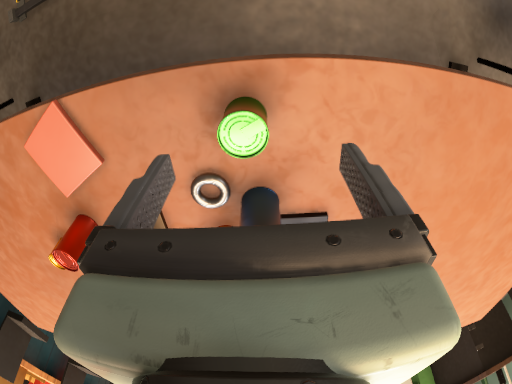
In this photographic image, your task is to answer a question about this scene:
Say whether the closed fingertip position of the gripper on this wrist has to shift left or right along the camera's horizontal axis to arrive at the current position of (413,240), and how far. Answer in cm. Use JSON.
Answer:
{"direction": "right", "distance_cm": 4.8}

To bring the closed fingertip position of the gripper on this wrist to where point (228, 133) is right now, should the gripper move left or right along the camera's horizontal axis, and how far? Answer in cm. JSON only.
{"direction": "left", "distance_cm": 2.8}

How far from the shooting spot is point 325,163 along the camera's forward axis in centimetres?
34.4

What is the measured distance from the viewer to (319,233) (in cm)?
7.4

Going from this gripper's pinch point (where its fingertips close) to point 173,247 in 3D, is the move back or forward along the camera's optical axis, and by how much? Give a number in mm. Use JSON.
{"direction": "back", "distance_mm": 90}

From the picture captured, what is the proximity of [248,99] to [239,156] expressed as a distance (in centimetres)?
7.0

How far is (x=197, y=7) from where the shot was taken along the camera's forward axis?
79.7 cm

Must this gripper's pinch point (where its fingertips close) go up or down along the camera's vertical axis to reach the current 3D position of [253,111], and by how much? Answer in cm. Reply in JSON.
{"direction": "up", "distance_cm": 6.1}

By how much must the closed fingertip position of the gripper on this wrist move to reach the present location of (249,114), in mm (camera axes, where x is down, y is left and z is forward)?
(-57, 6, 84)

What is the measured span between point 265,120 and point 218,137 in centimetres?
5.3

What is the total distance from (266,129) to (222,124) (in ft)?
0.149

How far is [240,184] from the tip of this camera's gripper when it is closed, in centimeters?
20.4

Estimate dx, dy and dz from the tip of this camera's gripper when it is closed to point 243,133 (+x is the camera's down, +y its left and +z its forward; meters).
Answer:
(-0.040, 0.012, 0.094)

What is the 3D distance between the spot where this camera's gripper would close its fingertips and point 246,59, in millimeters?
169

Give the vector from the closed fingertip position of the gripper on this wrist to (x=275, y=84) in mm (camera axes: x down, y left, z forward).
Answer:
(-107, -23, 120)

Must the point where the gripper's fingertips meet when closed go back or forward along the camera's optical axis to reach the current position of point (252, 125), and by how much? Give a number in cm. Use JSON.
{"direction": "forward", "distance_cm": 8.9}

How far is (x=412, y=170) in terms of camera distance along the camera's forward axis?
347 millimetres

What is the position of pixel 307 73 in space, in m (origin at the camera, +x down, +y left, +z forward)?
(-0.139, -0.061, 0.274)

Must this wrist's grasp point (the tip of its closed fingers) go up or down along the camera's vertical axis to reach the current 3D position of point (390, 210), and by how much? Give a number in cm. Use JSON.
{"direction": "down", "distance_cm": 2.8}

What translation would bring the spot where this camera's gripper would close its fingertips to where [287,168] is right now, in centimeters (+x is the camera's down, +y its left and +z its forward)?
(-1.2, -4.4, 18.7)
